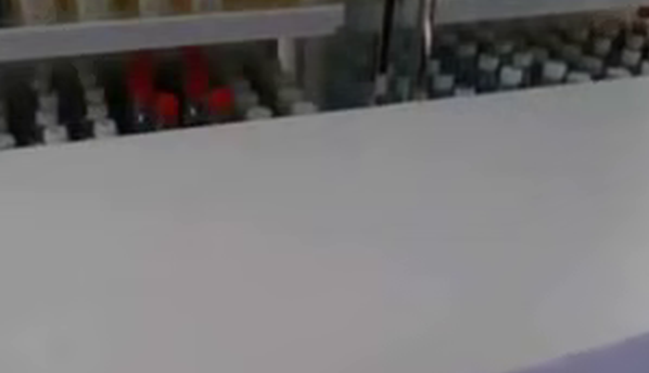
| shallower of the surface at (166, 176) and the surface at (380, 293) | surface at (380, 293) |
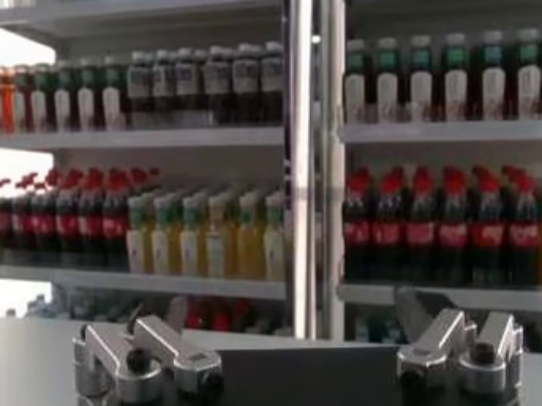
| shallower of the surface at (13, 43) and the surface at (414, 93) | surface at (414, 93) |
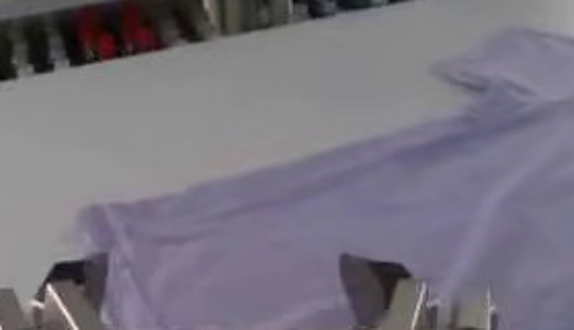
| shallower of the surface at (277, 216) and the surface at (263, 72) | surface at (277, 216) |
